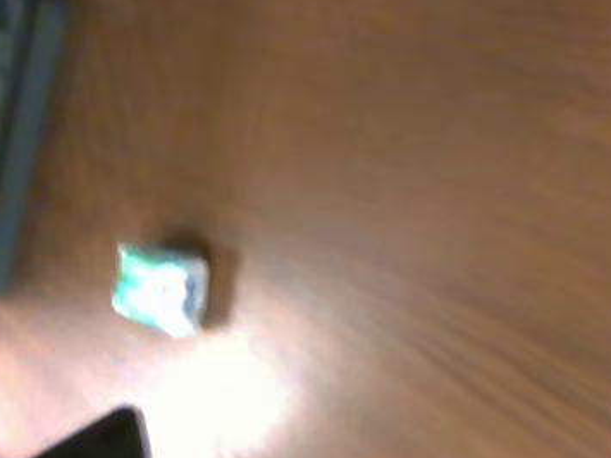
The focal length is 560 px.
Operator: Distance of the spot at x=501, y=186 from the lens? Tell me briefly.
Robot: That's 0.277 metres.
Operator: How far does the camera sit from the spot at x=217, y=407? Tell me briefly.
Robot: Close to 0.396 metres.
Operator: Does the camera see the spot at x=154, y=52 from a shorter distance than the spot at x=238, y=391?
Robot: no
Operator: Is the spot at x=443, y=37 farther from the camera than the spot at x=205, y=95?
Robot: no
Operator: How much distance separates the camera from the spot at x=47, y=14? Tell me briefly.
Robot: 0.579 metres or so.
